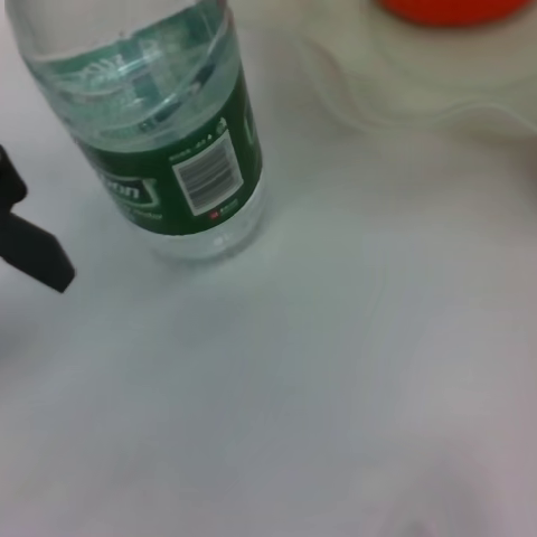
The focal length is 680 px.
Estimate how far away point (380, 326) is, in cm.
24.7
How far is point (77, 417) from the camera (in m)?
0.25
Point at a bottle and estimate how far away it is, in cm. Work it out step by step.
Position in the image: (187, 147)
Edge pixels: (71, 137), (249, 100)
Size in pixels = √((249 - 71)² + (137 - 100)²) = 182 px
True size ≈ 5.5 cm
Distance from the camera = focal length · true size / size in pixels = 680 · 5.5 / 182 = 20.5 cm
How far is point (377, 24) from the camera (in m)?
0.30
